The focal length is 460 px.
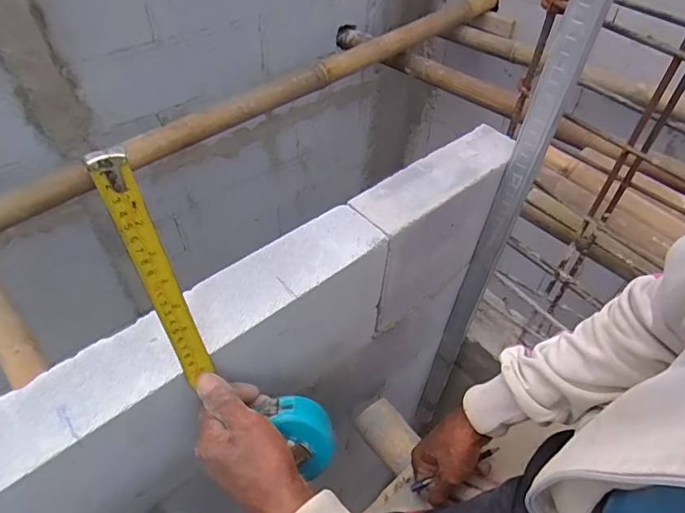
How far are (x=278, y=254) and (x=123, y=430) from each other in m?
0.21

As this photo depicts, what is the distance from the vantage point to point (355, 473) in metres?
1.23

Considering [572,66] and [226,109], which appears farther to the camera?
[226,109]

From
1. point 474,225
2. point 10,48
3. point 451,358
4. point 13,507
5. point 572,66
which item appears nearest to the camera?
point 13,507

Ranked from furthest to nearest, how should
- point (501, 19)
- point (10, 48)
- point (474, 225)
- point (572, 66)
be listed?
point (501, 19)
point (10, 48)
point (474, 225)
point (572, 66)

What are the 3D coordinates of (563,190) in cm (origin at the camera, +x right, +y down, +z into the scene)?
(46.1, -13.8, 96.5)

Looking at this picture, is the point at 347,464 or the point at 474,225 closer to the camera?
the point at 474,225

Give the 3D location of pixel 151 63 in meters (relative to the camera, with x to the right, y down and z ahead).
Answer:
(-0.543, -0.548, 1.314)

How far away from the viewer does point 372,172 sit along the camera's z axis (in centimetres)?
233.0

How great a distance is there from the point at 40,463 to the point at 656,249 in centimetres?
99.6

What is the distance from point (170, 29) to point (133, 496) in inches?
48.00

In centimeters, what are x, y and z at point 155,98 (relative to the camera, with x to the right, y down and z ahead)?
(-56.0, -47.3, 138.6)

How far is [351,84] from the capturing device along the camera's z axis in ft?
6.03

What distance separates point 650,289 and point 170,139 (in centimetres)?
103.2

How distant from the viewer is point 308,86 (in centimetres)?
130.0

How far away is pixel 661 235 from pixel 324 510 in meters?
0.86

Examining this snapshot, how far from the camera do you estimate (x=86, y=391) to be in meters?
0.38

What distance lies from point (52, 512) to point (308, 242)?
31.9 centimetres

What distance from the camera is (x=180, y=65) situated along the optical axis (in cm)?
136.3

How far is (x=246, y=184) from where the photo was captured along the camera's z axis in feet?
6.07

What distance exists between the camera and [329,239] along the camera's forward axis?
19.48 inches

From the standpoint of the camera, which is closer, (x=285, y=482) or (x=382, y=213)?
(x=285, y=482)

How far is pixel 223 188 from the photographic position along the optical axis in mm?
1787
